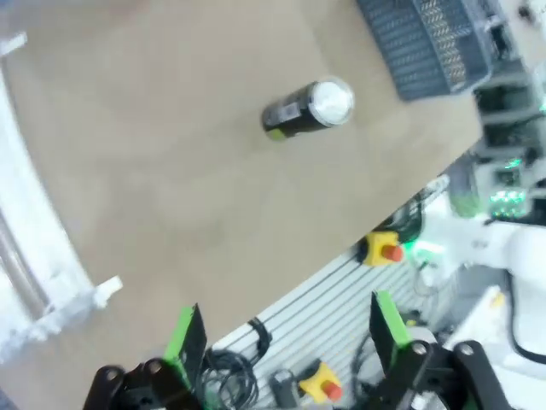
Q: Distance of the surface at 513,131 from the lens? (Unit: millimetres)
A: 1886 millimeters.
Q: Tell me the distance from the viewpoint to the surface at 490,160. (Unit: millimetres)
A: 2170 millimeters.
Q: How far back from the lens is the surface at 136,239? (Unit: millimetres)
A: 372 millimeters.
Q: how far is it the surface at 136,239 to the surface at 341,256
(Unit: millimetres)
A: 468 millimeters.
